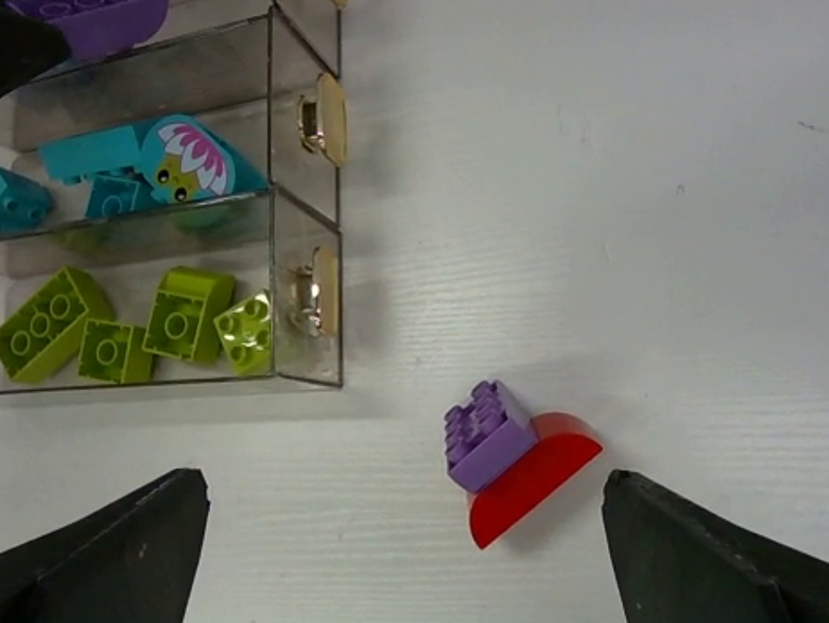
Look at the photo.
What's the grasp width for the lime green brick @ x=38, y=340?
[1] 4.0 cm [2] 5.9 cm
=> 1
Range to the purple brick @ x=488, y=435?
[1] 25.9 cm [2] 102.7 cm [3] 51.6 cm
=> 1
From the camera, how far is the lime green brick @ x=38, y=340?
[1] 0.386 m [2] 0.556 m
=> 1
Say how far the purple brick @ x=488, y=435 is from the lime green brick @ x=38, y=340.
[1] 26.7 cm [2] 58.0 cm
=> 1
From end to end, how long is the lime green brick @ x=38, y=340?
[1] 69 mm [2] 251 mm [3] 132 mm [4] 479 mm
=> 1
